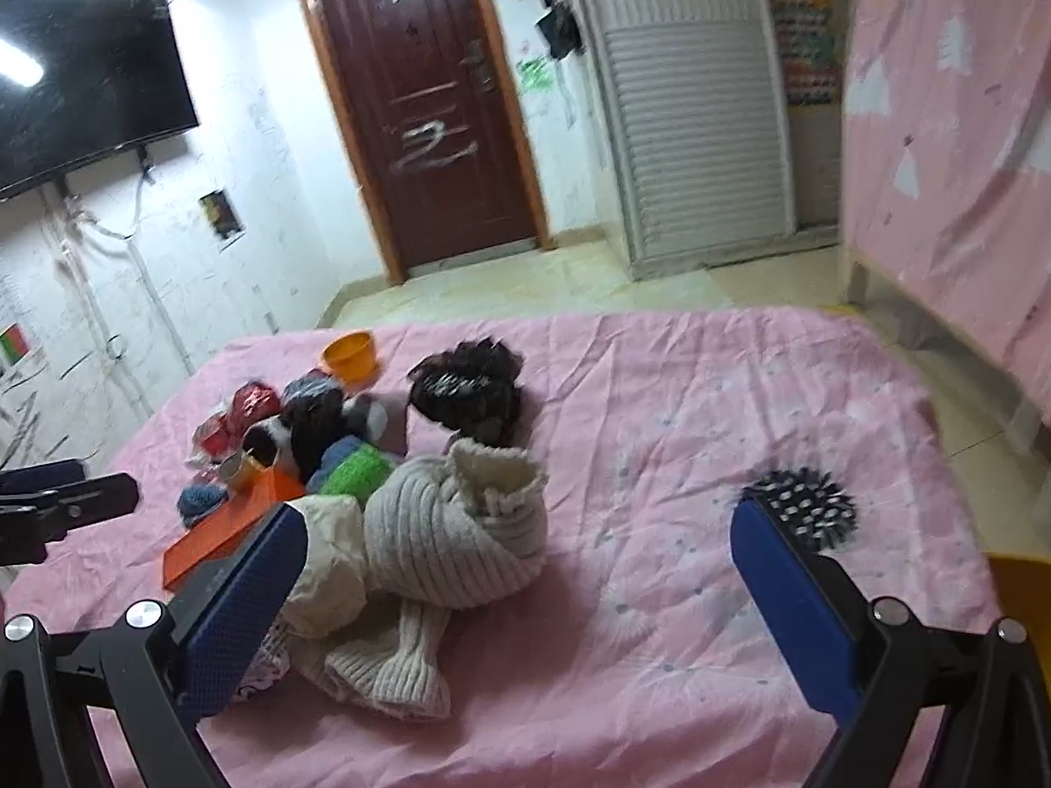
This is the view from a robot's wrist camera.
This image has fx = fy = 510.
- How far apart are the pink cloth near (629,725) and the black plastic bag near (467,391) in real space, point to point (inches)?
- 6.9 inches
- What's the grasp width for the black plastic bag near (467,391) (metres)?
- 0.059 metres
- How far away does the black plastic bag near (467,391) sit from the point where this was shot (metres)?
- 0.256 metres
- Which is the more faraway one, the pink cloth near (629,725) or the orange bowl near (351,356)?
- the orange bowl
